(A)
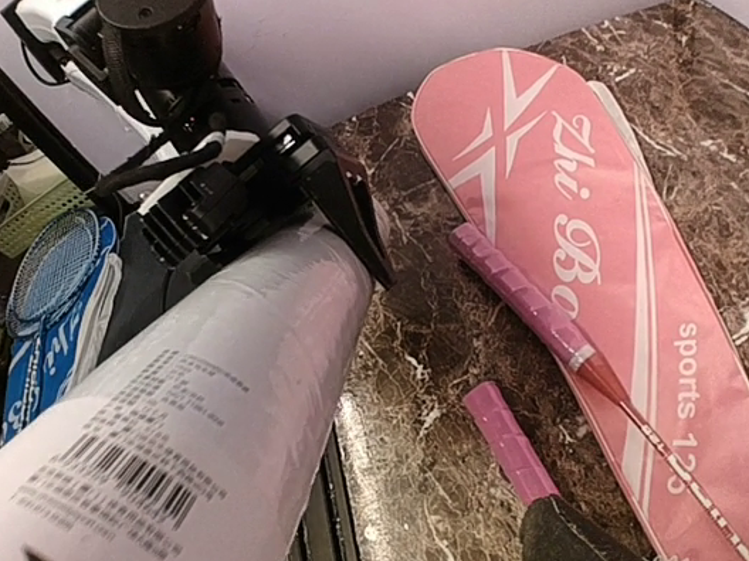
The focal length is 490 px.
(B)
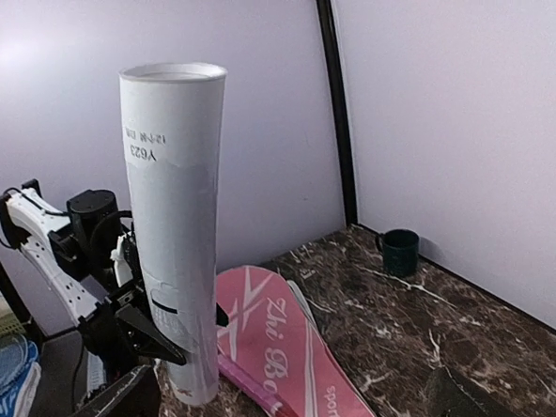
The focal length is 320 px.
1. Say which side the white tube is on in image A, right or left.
left
